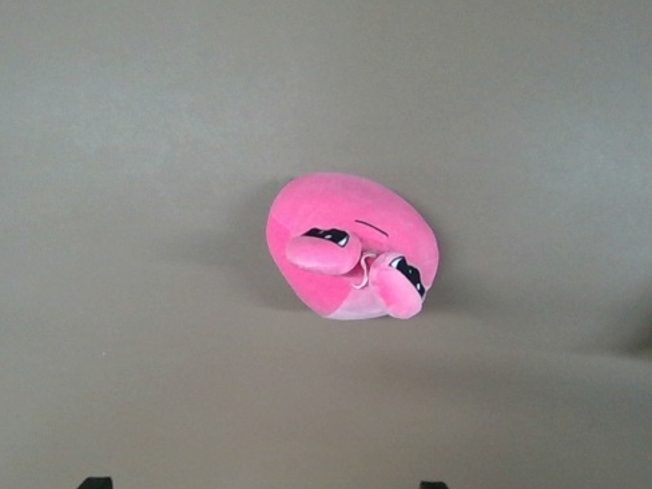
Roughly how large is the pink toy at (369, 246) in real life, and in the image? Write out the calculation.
True size ≈ 17.2 cm
Edge pixels: (269, 246), (437, 246)
Size in the image = 437 − 269 = 168 px
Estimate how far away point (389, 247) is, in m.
0.470
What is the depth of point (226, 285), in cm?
63.5
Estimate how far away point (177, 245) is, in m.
0.629
